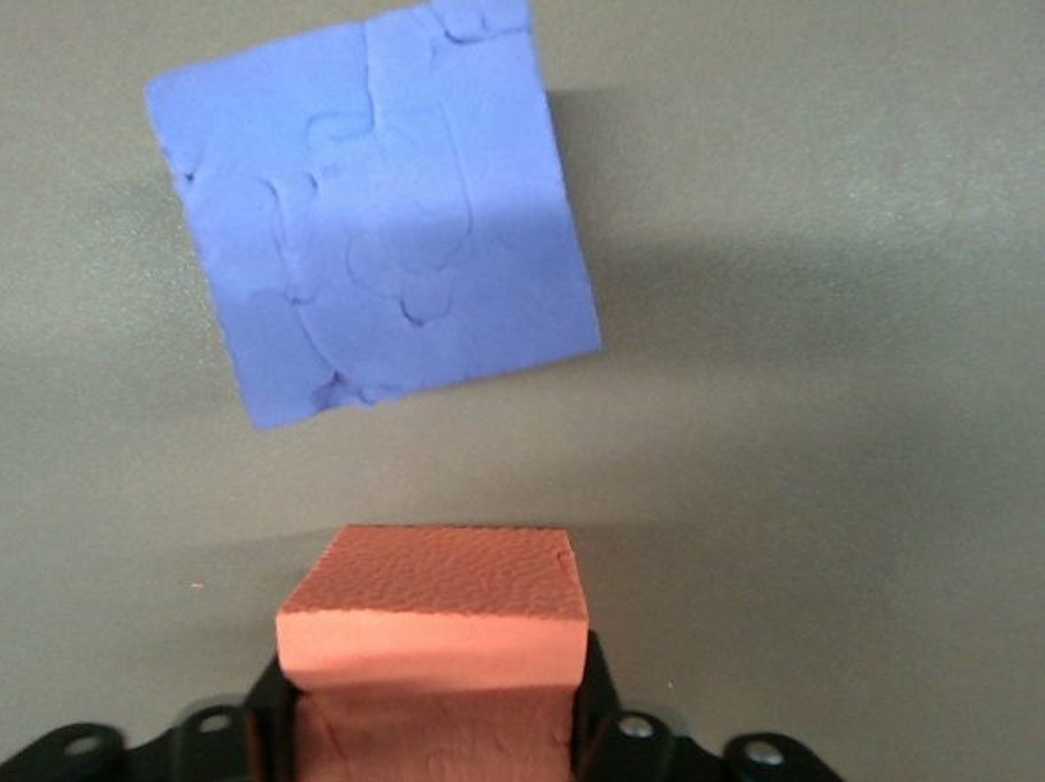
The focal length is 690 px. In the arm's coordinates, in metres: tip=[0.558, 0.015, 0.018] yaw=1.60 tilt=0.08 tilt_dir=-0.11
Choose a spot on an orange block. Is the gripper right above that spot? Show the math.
Orange block: pixel (432, 636)
Going straight down, the gripper lands at: (443, 688)
Offset right in the image ≈ 0.001 m
Offset up in the image ≈ 0.028 m
Image right, in the arm's axes = (cos(yaw), sin(yaw)) = (cos(1.60), sin(1.60)) = (-0.029, 1.000)
Image up, in the arm's axes = (-sin(yaw), cos(yaw)) = (-1.000, -0.029)
Move = offset right × image right + offset up × image up = 0.001 × (-0.029, 1.000) + 0.028 × (-1.000, -0.029) = (-0.028, 0.000) m
Goal = tip + move = (0.558, 0.015) + (-0.028, 0.000) = (0.530, 0.015) m
Length of the move = √((-0.028)² + 0.000²) = 0.028 m
Lined up (within 0.02 m)? 0.028 ≥ 0.02, so no
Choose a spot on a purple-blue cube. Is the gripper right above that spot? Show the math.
Purple-blue cube: pixel (370, 213)
Going straight down, the gripper lands at: (443, 688)
Offset right in the image ≈ -0.006 m
Offset up in the image ≈ 0.105 m
Image right, in the arm's axes = (cos(yaw), sin(yaw)) = (cos(1.60), sin(1.60)) = (-0.029, 1.000)
Image up, in the arm's axes = (-sin(yaw), cos(yaw)) = (-1.000, -0.029)
Move = offset right × image right + offset up × image up = -0.006 × (-0.029, 1.000) + 0.105 × (-1.000, -0.029) = (-0.105, -0.009) m
Goal = tip + move = (0.558, 0.015) + (-0.105, -0.009) = (0.453, 0.006) m
Length of the move = √((-0.105)² + (-0.009)²) = 0.105 m
Lined up (within 0.02 m)? 0.105 ≥ 0.02, so no
